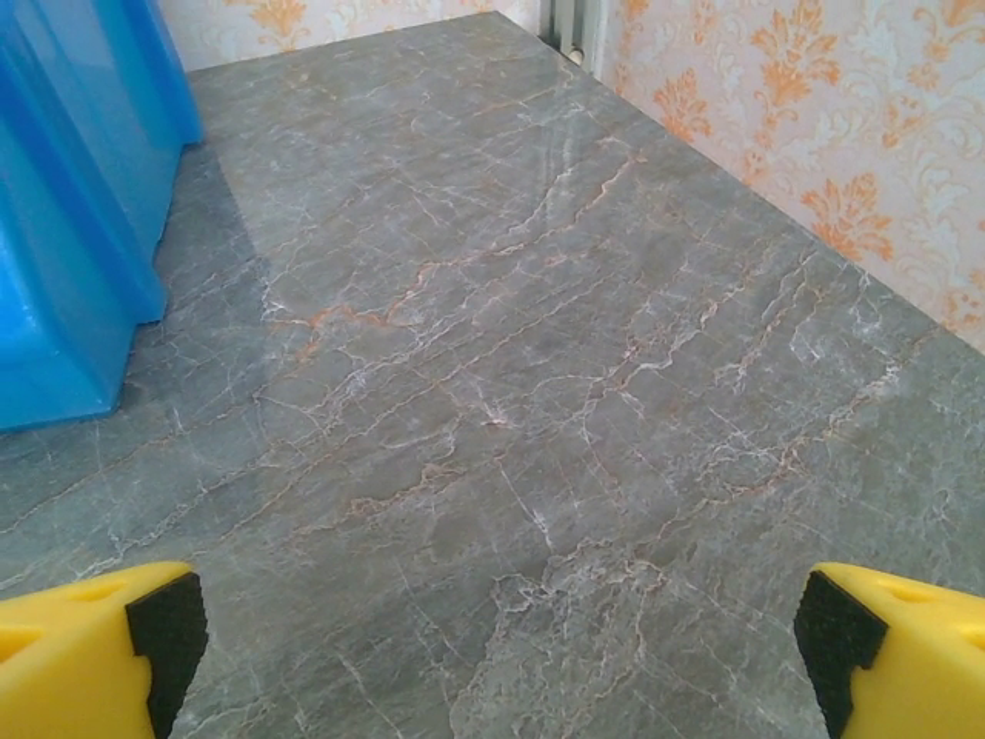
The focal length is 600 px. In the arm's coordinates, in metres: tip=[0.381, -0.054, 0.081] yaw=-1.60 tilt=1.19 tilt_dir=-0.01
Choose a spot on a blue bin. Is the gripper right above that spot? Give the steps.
Blue bin: at (97, 107)
Going straight down, the gripper lands at: (512, 700)
Gap right in the picture ≈ -0.141 m
Gap up in the picture ≈ 0.171 m
Picture right, in the arm's axes = (cos(yaw), sin(yaw)) = (cos(-1.60), sin(-1.60)) = (-0.029, -1.000)
Picture up, in the arm's axes = (-sin(yaw), cos(yaw)) = (1.000, -0.029)
Move = gap right × picture right + gap up × picture up = -0.141 × (-0.029, -1.000) + 0.171 × (1.000, -0.029) = (0.175, 0.136) m
New position = tip + move = (0.381, -0.054) + (0.175, 0.136) = (0.556, 0.082) m
Length of the move = √(0.175² + 0.136²) = 0.222 m
Lined up (within 0.02 m)? 0.222 ≥ 0.02, so no
